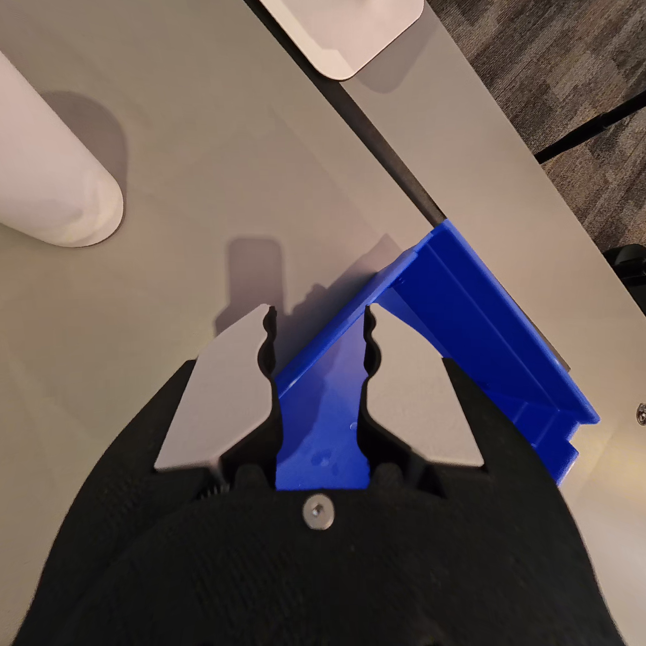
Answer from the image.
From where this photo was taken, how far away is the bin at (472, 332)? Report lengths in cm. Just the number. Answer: 25.0
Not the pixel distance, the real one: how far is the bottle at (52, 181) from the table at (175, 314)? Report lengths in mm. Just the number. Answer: 111
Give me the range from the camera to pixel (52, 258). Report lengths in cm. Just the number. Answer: 20.9
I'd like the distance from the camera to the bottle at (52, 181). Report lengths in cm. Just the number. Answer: 14.8
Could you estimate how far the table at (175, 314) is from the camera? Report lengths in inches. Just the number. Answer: 9.1
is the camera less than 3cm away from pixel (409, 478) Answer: no
